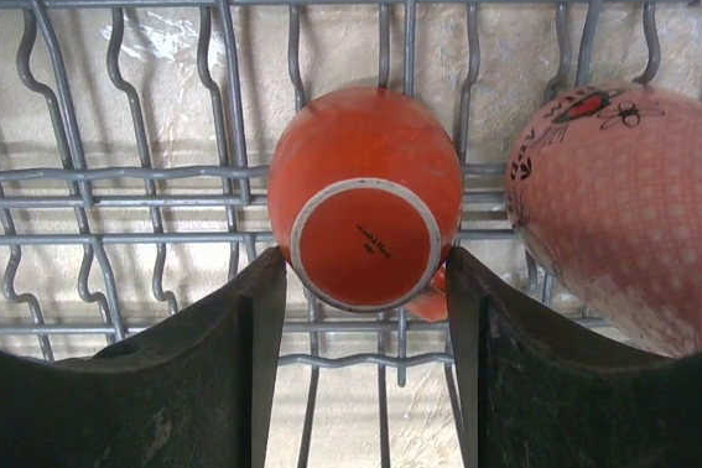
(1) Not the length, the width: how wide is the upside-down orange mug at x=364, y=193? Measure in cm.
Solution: 5.6
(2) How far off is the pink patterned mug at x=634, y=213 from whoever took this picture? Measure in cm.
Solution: 10.8
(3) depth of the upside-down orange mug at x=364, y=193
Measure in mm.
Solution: 122
